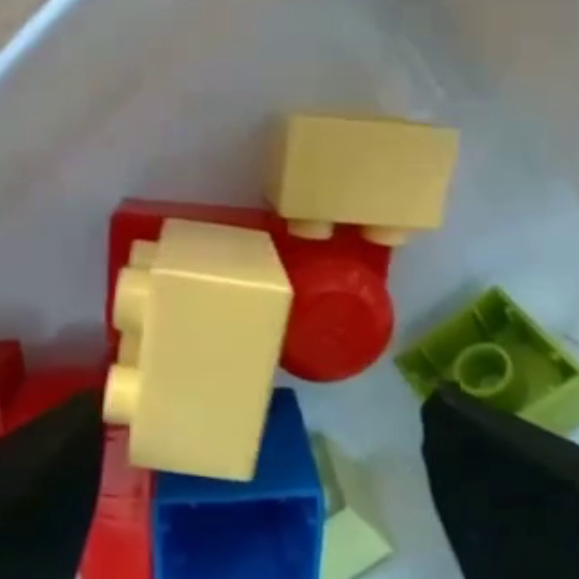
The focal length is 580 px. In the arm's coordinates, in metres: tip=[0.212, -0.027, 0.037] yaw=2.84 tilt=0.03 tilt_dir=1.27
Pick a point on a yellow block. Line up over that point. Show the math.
Yellow block: at (198, 351)
Where the gripper would land: (260, 407)
Offset right in the image ≈ -0.012 m
Offset up in the image ≈ 0.018 m
Image right, in the arm's axes = (cos(yaw), sin(yaw)) = (cos(2.84), sin(2.84)) = (-0.955, 0.297)
Image up, in the arm's axes = (-sin(yaw), cos(yaw)) = (-0.297, -0.955)
Move = offset right × image right + offset up × image up = -0.012 × (-0.955, 0.297) + 0.018 × (-0.297, -0.955) = (0.006, -0.021) m
New position = tip + move = (0.212, -0.027) + (0.006, -0.021) = (0.218, -0.048) m
Length of the move = √(0.006² + (-0.021)²) = 0.022 m
Already lined up (within 0.02 m)? 0.022 ≥ 0.02, so no
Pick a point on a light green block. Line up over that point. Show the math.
Light green block: at (502, 358)
Where the gripper would land: (260, 407)
Offset right in the image ≈ 0.057 m
Offset up in the image ≈ -0.002 m
Image right, in the arm's axes = (cos(yaw), sin(yaw)) = (cos(2.84), sin(2.84)) = (-0.955, 0.297)
Image up, in the arm's axes = (-sin(yaw), cos(yaw)) = (-0.297, -0.955)
Move = offset right × image right + offset up × image up = 0.057 × (-0.955, 0.297) + (-0.002) × (-0.297, -0.955) = (-0.054, 0.019) m
New position = tip + move = (0.212, -0.027) + (-0.054, 0.019) = (0.158, -0.008) m
Length of the move = √((-0.054)² + 0.019²) = 0.057 m
Already lined up (within 0.02 m)? 0.057 ≥ 0.02, so no
